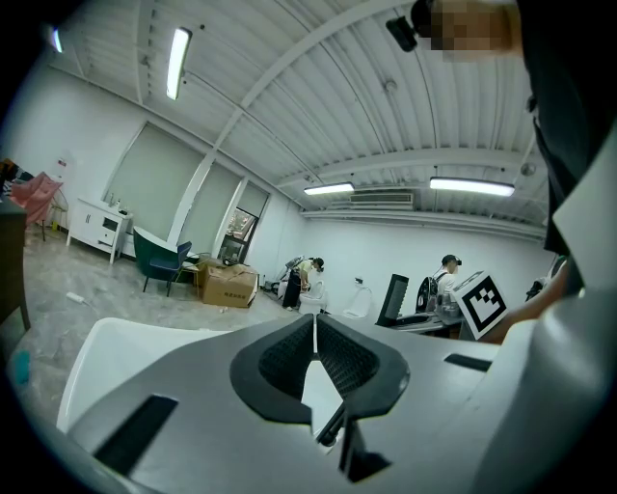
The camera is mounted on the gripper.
What distance is the spot at x=230, y=172 from the camera at (feet)? Answer in a sentence.
Seen from the camera, the spot at x=230, y=172 lies at a depth of 10.2 ft.
Estimate the distance between the camera and the spot at x=427, y=248. Answer in feet. Answer in a sentence.
The image puts the spot at x=427, y=248 at a depth of 8.3 ft.
what is distance of the spot at x=323, y=129 to the camera
Answer in feet. Answer in a sentence.
In this image, the depth of the spot at x=323, y=129 is roughly 6.0 ft.
